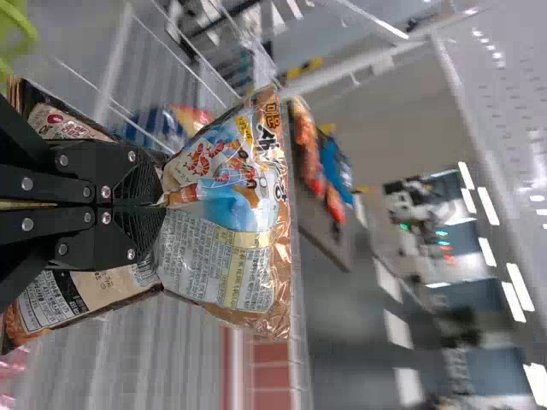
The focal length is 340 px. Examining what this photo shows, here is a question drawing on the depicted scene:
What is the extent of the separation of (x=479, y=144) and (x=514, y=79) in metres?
0.096

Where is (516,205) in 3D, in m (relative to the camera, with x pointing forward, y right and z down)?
(0.350, 0.251, 0.003)

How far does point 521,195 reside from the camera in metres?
0.351

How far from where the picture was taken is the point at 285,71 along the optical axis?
259.6cm

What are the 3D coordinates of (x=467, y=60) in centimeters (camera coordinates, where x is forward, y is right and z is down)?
(44.4, 25.2, -19.1)

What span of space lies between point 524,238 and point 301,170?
1074 mm

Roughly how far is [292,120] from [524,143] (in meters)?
1.186

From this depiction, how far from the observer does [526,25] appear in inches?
16.78

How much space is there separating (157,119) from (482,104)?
1.472 feet

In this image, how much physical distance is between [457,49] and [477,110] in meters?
0.108

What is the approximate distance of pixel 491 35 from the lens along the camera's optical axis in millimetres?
443

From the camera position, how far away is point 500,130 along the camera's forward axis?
1.271 ft

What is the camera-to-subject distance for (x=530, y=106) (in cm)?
38.3

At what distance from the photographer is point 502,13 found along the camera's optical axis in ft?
1.475

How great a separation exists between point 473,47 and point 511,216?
247 mm

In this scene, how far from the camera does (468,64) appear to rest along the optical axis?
44.0 cm

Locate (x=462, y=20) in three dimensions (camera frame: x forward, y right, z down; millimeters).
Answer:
(474, 264, -261)

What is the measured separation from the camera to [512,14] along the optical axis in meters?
0.442
